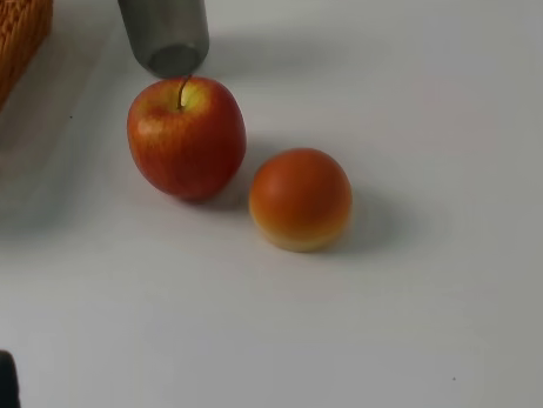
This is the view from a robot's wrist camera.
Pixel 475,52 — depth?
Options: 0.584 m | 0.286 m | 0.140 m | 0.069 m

0.584 m

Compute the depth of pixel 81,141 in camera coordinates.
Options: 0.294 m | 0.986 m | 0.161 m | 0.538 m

0.538 m

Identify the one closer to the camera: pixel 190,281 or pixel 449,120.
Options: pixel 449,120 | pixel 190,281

pixel 190,281

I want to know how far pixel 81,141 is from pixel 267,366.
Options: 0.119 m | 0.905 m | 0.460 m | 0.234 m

0.234 m

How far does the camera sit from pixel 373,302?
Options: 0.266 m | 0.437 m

0.437 m

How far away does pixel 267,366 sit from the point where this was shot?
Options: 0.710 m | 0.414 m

0.414 m

